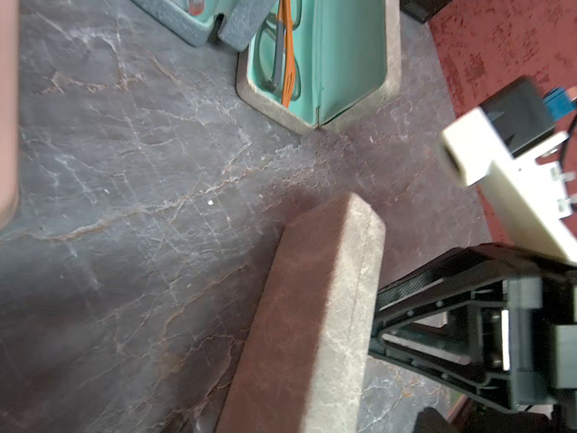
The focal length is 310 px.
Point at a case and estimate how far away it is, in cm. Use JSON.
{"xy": [344, 11], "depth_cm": 24.9}
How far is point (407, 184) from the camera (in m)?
0.36
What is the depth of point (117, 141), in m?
0.16
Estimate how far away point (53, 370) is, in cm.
12.6
